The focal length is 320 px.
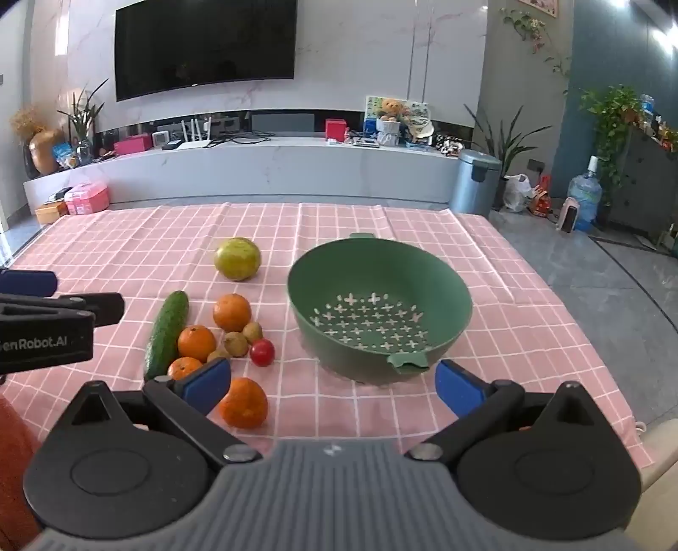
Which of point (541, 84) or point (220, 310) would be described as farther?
point (541, 84)

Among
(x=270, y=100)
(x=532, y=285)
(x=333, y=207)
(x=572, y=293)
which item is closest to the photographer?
(x=532, y=285)

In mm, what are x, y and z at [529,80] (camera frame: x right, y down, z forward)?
(1382, -1466, 1574)

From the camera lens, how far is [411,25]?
141.2 centimetres

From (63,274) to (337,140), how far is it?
167.5cm

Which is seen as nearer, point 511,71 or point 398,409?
point 398,409

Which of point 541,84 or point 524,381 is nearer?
point 524,381

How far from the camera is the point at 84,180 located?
1654mm

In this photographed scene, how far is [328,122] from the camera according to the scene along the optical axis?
69.07 inches

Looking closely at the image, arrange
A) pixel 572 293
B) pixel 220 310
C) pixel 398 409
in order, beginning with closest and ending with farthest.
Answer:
pixel 398 409
pixel 220 310
pixel 572 293

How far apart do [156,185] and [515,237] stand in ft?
7.339

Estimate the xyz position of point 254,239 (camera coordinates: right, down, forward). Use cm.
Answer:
(-14.7, -8.8, 56.4)

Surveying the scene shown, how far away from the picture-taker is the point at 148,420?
0.271 feet

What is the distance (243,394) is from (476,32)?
91.17 inches

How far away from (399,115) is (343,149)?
0.459m

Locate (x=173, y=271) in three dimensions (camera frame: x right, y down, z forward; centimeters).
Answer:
(-26.2, -2.6, 47.0)

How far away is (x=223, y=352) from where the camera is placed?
33.0 centimetres

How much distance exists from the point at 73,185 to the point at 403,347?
2526mm

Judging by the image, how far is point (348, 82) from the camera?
166.7 cm

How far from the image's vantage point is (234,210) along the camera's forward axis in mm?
667

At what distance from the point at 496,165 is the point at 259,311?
1.528m

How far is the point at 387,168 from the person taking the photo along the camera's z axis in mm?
1770

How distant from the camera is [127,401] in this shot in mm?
81
